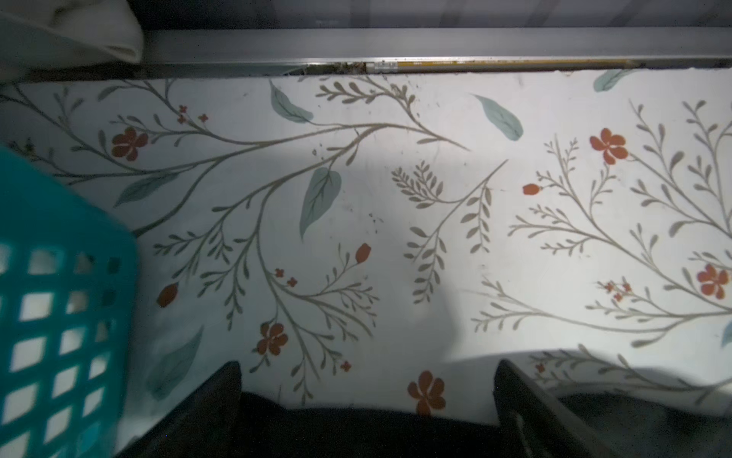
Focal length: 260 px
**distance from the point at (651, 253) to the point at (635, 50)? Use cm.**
It's about 12.7 centimetres.

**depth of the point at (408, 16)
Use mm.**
158 millimetres from the camera.

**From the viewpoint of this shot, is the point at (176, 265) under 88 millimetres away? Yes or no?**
no

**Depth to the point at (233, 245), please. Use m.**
Roughly 0.117 metres.

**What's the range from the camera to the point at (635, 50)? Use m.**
0.162 metres or so.

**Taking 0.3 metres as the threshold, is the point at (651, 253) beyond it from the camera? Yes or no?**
no

